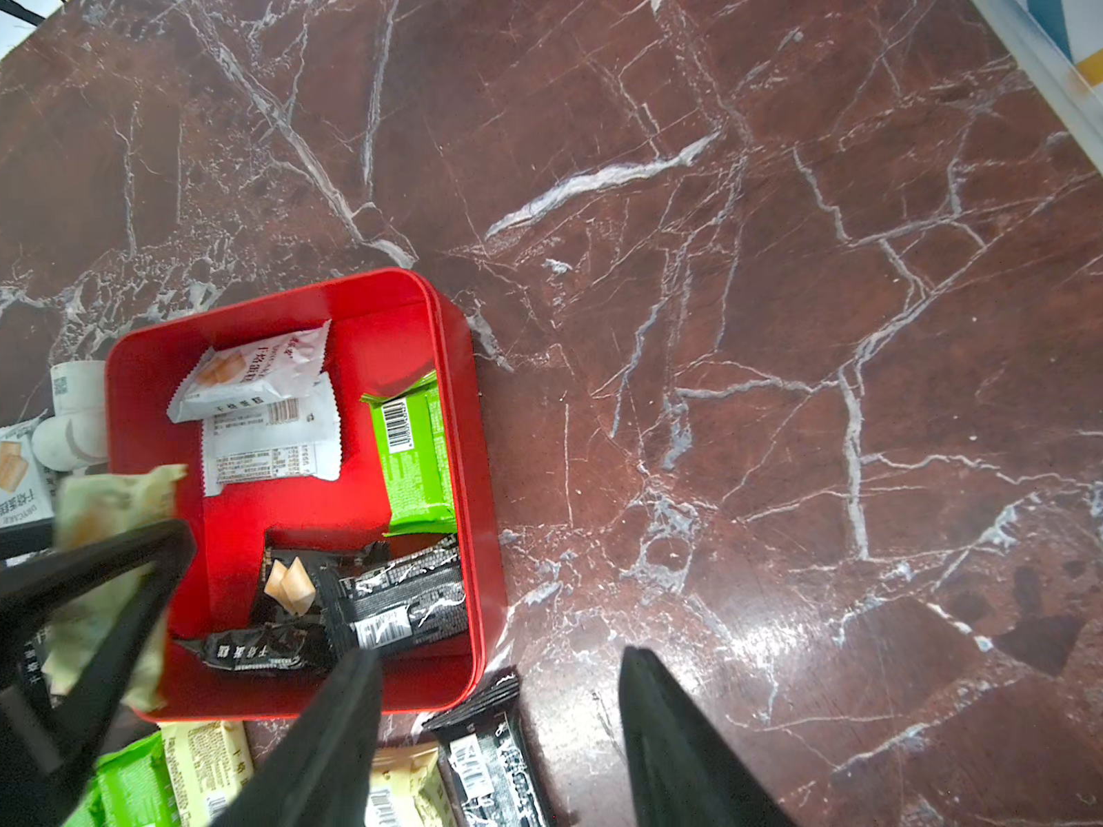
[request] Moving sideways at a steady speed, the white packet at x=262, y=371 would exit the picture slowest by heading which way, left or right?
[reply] right
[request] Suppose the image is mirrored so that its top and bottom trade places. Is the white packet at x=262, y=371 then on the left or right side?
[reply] left
